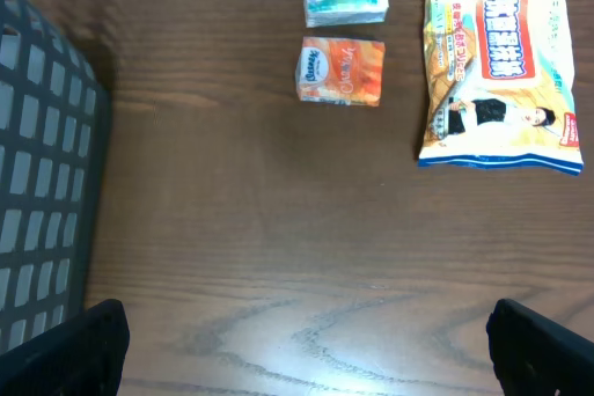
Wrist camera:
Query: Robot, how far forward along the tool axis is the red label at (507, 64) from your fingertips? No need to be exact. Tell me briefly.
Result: I'd say 25 centimetres.
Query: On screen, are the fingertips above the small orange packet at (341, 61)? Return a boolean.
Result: False.
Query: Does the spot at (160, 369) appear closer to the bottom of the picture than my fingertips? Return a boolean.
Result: True.
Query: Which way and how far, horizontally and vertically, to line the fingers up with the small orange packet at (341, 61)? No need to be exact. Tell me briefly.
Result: You'd go 3 centimetres to the right and 3 centimetres up.
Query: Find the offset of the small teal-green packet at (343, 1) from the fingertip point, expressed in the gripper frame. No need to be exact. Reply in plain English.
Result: 4 centimetres to the right, 7 centimetres up and 30 centimetres forward, relative to the hand.
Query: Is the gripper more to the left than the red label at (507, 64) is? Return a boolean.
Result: true
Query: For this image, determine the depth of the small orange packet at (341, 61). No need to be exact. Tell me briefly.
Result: Roughly 33 centimetres.
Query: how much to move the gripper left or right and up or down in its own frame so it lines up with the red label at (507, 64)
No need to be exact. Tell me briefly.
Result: Go 17 centimetres to the right and 3 centimetres up.
